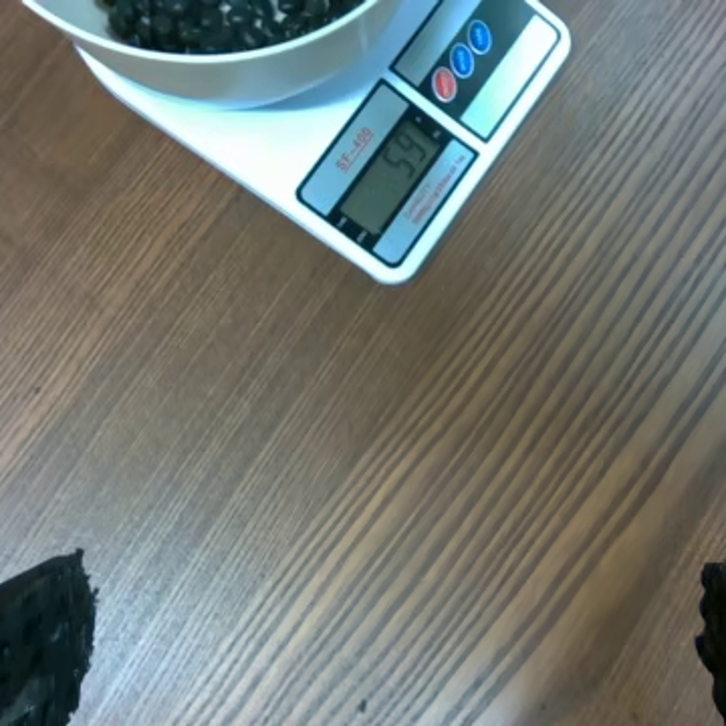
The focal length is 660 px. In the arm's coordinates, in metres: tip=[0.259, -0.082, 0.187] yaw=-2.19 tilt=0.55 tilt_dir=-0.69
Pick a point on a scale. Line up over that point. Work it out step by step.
Scale: at (366, 154)
Where the gripper would land: (390, 482)
Gap right in the image ~ -0.013 m
Gap up in the image ~ 0.143 m
Image right, in the arm's axes = (cos(yaw), sin(yaw)) = (cos(-2.19), sin(-2.19)) = (-0.580, -0.814)
Image up, in the arm's axes = (-sin(yaw), cos(yaw)) = (0.814, -0.580)
Move = gap right * image right + gap up * image up = -0.013 * (-0.580, -0.814) + 0.143 * (0.814, -0.580) = (0.124, -0.072) m
Target = tip + move = (0.259, -0.082) + (0.124, -0.072) = (0.383, -0.154) m
Length of the move = sqrt(0.124**2 + (-0.072)**2) = 0.143 m
Already lined up (within 0.02 m)? 0.143 >= 0.02, so no
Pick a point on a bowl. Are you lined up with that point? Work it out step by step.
Bowl: at (245, 79)
Where the gripper would land: (390, 482)
Gap right in the image ~ -0.052 m
Gap up in the image ~ 0.140 m
Image right, in the arm's axes = (cos(yaw), sin(yaw)) = (cos(-2.19), sin(-2.19)) = (-0.580, -0.814)
Image up, in the arm's axes = (-sin(yaw), cos(yaw)) = (0.814, -0.580)
Move = gap right * image right + gap up * image up = -0.052 * (-0.580, -0.814) + 0.140 * (0.814, -0.580) = (0.144, -0.039) m
Target = tip + move = (0.259, -0.082) + (0.144, -0.039) = (0.403, -0.121) m
Length of the move = sqrt(0.144**2 + (-0.039)**2) = 0.149 m
Lined up (within 0.02 m)? 0.149 >= 0.02, so no
